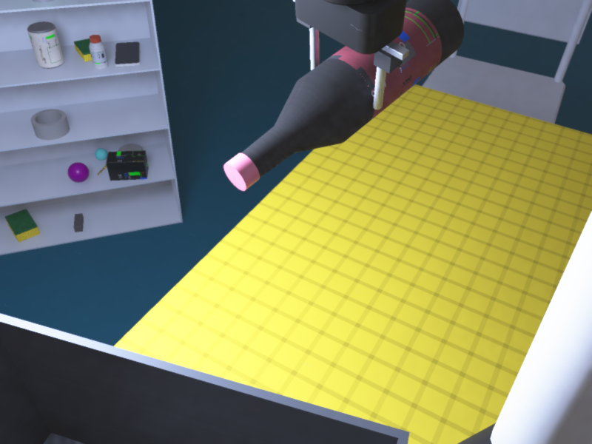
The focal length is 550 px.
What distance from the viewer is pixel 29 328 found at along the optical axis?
1.661 ft

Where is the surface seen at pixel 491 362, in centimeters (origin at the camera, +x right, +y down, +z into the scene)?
(27.0, 19.4, 75.6)

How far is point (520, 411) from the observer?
1.307ft

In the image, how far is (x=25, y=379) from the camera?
1.900 feet

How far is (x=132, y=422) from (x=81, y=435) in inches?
4.31

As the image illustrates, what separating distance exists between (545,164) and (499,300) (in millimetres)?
412

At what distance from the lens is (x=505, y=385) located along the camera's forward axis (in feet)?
2.399

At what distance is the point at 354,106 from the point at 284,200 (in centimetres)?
49.4

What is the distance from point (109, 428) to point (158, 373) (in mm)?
164

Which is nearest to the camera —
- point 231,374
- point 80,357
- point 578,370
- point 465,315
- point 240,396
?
point 578,370

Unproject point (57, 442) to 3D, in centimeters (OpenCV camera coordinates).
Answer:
(-28.2, 26.0, 64.9)

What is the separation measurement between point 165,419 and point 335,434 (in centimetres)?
18.1

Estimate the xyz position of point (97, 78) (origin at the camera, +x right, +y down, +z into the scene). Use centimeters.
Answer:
(-64.5, -46.7, 178.4)

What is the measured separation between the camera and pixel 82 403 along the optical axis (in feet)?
1.892

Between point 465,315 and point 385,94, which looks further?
point 465,315

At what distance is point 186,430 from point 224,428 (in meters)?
0.052

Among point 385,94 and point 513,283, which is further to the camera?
point 513,283

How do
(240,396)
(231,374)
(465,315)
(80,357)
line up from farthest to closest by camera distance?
1. (465,315)
2. (231,374)
3. (80,357)
4. (240,396)

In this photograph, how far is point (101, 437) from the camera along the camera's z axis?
0.621 metres

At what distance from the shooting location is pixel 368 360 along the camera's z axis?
752mm

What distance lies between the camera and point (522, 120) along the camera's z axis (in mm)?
1244

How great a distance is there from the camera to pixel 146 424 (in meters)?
0.563
